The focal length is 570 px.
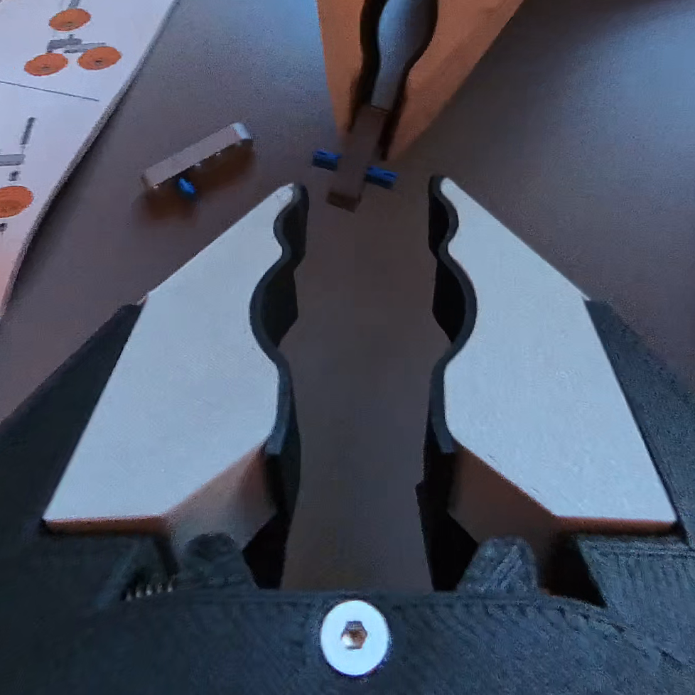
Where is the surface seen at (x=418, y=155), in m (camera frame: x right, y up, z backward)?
(0.025, 0.068, -0.186)

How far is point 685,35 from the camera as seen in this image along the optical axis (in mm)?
183

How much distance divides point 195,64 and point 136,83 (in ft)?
0.078

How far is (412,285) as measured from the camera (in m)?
0.176

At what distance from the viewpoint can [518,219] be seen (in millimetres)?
176

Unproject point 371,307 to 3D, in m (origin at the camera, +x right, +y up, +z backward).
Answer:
(0.008, 0.015, -0.176)

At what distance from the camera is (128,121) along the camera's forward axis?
0.203m

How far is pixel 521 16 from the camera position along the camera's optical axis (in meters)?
0.193

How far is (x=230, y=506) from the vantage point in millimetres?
74

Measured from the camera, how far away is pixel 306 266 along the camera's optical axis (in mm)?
182

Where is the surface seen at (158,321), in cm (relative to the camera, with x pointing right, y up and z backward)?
(-3.0, 0.6, -9.3)

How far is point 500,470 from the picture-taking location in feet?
0.234

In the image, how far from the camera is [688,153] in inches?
6.83
